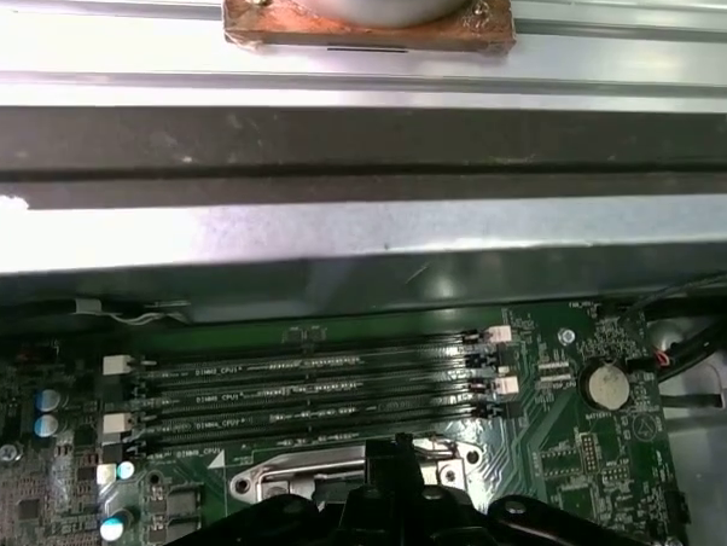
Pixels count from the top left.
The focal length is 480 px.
Operator: Point (239, 76) is how far from the camera, in centimetres?
Robot: 24.0
Operator: Distance from camera to point (599, 513): does it exceed 44 centimeters? (yes/no)
Robot: no
Operator: What's the distance to point (592, 211) from the camera position, in centimetres?
Robot: 6.2
